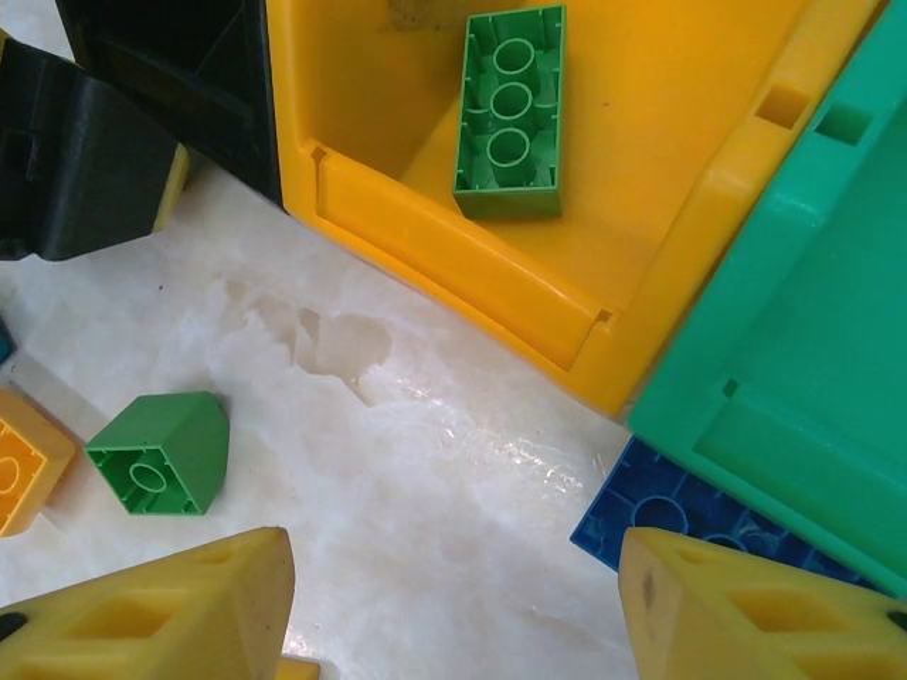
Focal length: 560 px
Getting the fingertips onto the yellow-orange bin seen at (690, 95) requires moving eight centimetres right, seven centimetres up and thirteen centimetres forward.
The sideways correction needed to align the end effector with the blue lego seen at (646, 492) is five centimetres right.
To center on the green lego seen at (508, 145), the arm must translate right.
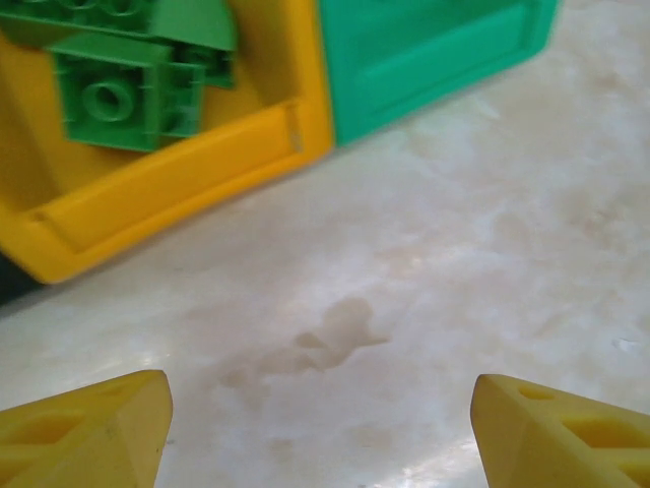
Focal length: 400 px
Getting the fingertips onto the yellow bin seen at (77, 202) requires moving eight centimetres left, three centimetres up and five centimetres forward.
